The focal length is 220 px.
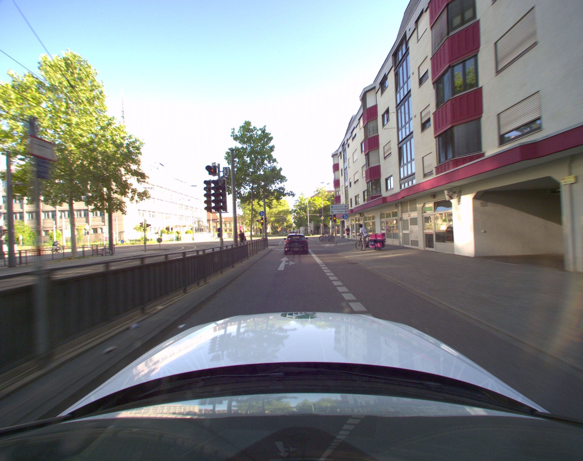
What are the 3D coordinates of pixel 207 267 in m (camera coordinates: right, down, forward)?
(-2.60, 1.13, 6.46)

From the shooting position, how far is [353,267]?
29.9 ft

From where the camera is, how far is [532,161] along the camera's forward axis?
690 cm

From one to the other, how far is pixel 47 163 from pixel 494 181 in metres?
12.4

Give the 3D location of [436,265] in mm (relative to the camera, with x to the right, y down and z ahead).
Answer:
(5378, 1390, 8359)

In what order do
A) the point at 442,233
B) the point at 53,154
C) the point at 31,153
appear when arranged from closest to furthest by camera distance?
the point at 31,153 → the point at 53,154 → the point at 442,233

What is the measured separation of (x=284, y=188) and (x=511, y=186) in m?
12.6

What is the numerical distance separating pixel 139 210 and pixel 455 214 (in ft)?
263

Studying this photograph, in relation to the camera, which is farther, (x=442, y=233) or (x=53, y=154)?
(x=442, y=233)

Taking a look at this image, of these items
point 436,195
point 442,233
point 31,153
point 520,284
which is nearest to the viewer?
point 31,153

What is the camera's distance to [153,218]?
7464 cm

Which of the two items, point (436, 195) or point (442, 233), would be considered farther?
point (442, 233)

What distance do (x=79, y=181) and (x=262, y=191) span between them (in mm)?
13600

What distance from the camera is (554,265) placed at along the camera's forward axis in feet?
23.1

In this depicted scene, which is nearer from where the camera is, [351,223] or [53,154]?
[53,154]

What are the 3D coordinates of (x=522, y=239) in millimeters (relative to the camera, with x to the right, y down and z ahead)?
(10355, 461, 9954)

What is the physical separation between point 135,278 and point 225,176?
666 centimetres

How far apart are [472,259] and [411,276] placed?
4.35 meters

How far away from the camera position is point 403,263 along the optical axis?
9411 millimetres

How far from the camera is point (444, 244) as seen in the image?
12.0m

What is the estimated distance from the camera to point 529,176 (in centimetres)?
748

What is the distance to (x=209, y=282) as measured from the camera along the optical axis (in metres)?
6.28

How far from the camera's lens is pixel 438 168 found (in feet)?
36.0
